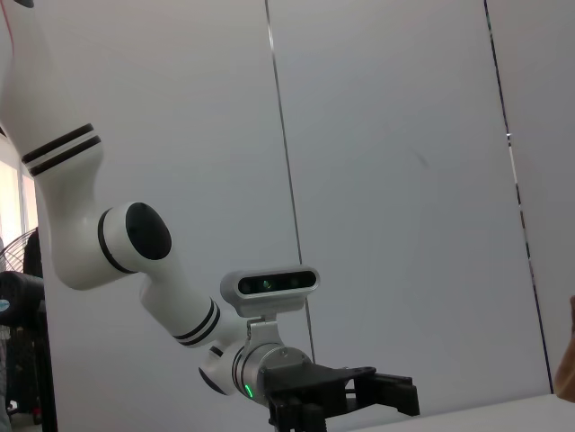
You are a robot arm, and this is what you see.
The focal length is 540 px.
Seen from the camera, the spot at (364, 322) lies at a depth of 904 millimeters.
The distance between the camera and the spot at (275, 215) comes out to 899 millimeters.
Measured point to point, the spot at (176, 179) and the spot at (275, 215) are 171 millimeters apart.
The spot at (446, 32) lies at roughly 961 millimeters from the camera.
